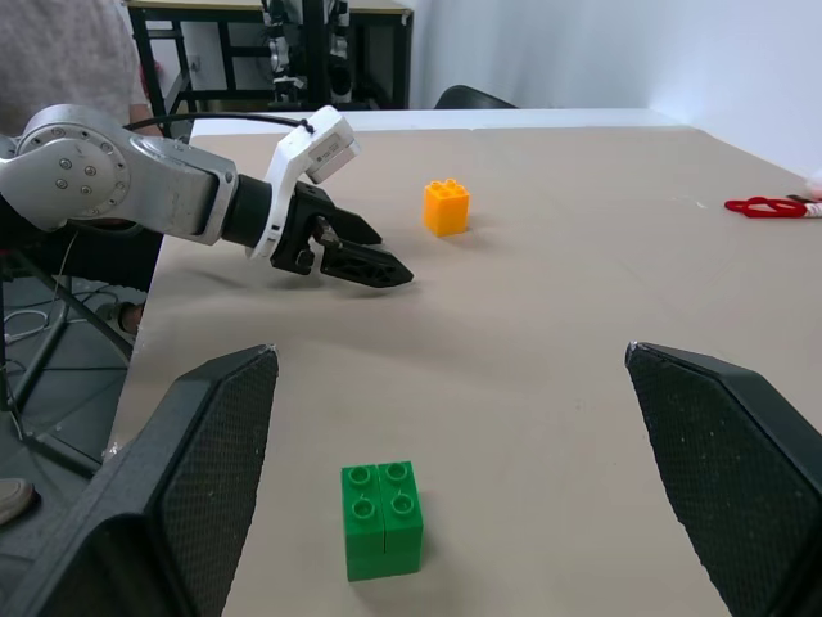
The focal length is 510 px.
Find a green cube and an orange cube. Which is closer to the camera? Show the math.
Green cube: pixel (382, 518), depth ~ 19.4 cm
Orange cube: pixel (447, 207), depth ~ 45.5 cm
Comparison: 19.4 < 45.5
Closer to the camera: green cube
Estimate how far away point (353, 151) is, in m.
0.349
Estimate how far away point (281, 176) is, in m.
0.333
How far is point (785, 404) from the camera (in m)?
0.070
